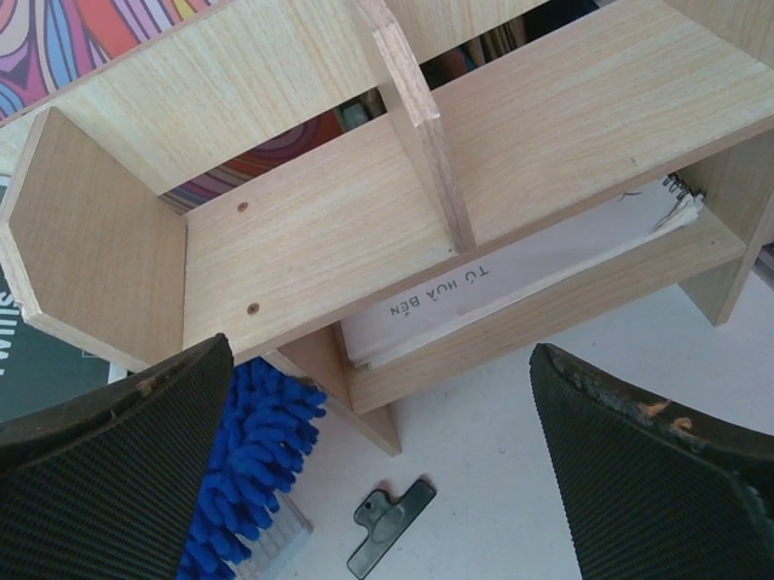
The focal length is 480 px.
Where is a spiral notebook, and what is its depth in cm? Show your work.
Position in the image: (404, 323)
Endpoints: (346, 349), (690, 191)
Size in pixels = √((690 − 346)² + (349 − 191)²) = 379 px
Actual size ≈ 28.4 cm
Depth = focal length × actual size ÷ size in pixels = 480 × 28.4 ÷ 379 = 36.0 cm
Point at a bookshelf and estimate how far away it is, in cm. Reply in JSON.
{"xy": [648, 90], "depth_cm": 27.4}
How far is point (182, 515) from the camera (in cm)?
11.5
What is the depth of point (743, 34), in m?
0.260
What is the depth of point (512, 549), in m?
0.394
